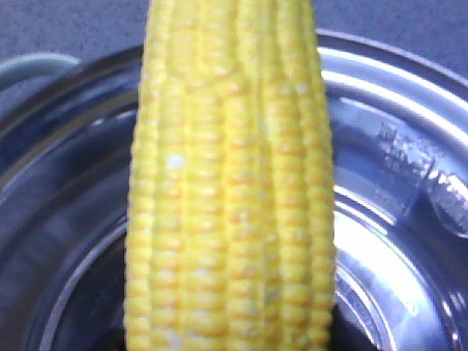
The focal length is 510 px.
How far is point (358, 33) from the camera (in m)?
0.396
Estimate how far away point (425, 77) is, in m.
0.193
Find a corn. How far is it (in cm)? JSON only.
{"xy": [230, 257], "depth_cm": 9.4}
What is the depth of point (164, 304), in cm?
9.2
